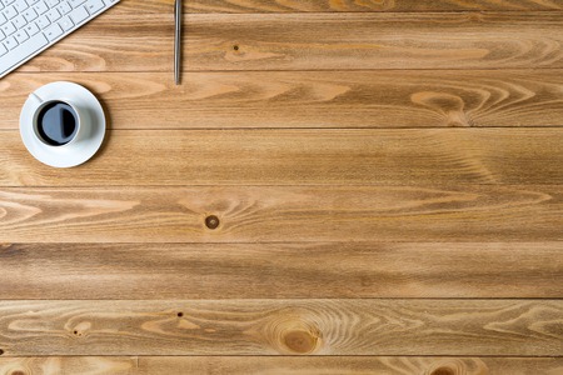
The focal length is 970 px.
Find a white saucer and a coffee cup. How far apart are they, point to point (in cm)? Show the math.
White saucer: at (73, 148), depth ≈ 157.7 cm
Coffee cup: at (56, 121), depth ≈ 154.9 cm
Gap across the image ≈ 4.5 cm
Depth gap = 157.7 − 154.9 = 2.8 cm
Distance = √(gap across the image² + depth gap²) = √(4.5² + 2.8²) = 5.3 cm
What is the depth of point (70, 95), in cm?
159.0
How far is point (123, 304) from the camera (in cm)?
161.4
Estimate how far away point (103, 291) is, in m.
1.61
